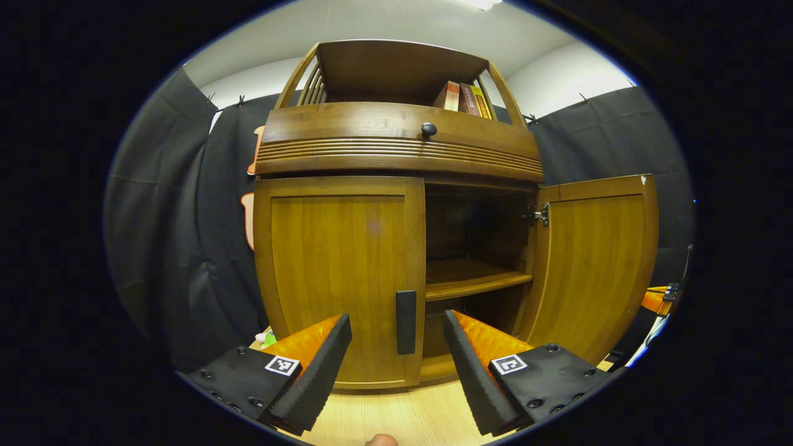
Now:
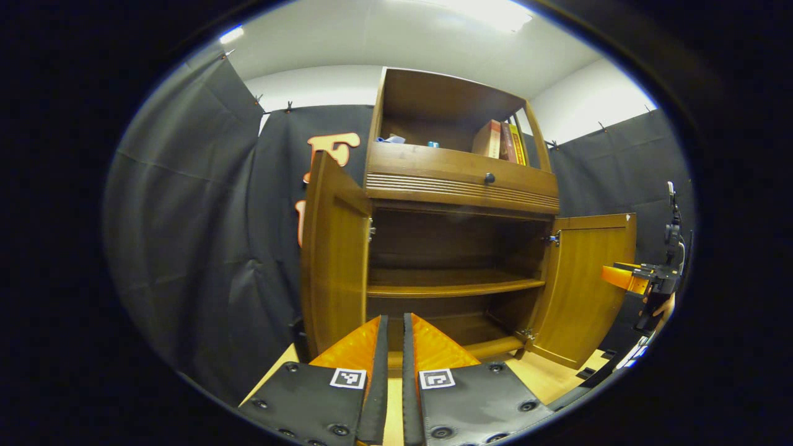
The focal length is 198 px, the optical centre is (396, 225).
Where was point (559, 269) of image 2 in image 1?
[550, 257]
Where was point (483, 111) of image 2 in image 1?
[442, 78]
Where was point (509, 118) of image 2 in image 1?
[472, 82]
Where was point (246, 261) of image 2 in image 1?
[200, 263]
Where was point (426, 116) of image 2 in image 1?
[376, 89]
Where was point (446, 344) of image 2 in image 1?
on the gripper
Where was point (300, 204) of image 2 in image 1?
[245, 198]
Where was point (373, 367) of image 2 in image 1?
on the gripper
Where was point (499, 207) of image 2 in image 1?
[450, 172]
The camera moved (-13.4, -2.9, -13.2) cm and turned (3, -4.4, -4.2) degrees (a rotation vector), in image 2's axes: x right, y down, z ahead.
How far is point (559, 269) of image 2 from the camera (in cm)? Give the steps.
Same point in image 1: (550, 257)
Lens distortion: too large to triangulate
Estimated depth ~ 41.6 cm
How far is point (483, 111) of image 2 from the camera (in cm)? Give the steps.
Same point in image 1: (442, 78)
Lens distortion: too large to triangulate
Estimated depth ~ 70.4 cm
